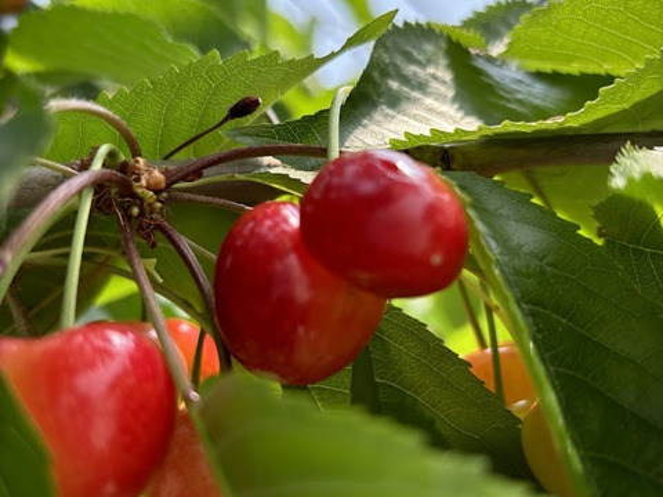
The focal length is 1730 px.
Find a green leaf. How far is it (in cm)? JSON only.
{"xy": [431, 94], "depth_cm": 28.5}
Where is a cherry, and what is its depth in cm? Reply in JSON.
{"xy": [287, 301], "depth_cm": 20.5}
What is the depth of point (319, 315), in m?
0.205
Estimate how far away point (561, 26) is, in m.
0.279
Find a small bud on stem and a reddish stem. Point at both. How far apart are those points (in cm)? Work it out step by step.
Small bud on stem: pixel (229, 115), depth ≈ 25.0 cm
Reddish stem: pixel (239, 155), depth ≈ 23.5 cm
Offset in the image plane ≈ 0.7 cm
Depth offset = 25.0 - 23.5 = 1.5 cm
Straight-line distance = √(offset in the image plane² + depth offset²) = √(0.7² + 1.5²) = 1.7 cm
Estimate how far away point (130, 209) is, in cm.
23.8
